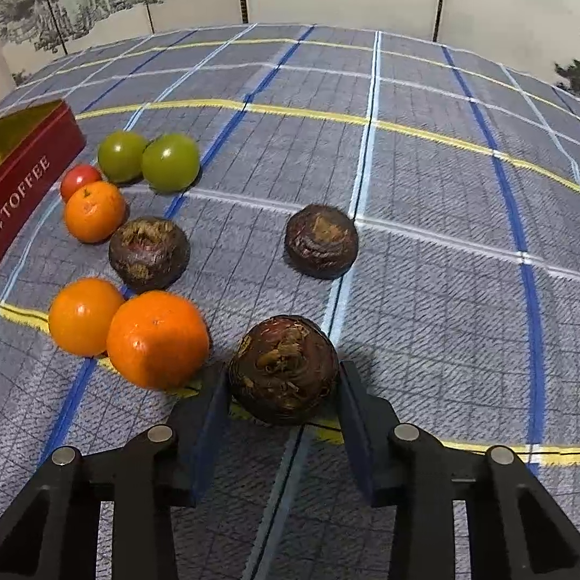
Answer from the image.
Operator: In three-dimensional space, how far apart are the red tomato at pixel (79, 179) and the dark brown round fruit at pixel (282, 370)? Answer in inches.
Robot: About 7 inches.
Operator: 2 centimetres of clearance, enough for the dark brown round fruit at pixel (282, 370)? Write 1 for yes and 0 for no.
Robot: 0
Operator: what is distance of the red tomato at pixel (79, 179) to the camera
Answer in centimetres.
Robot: About 18 centimetres.
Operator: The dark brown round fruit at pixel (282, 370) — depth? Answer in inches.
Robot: About 4 inches.
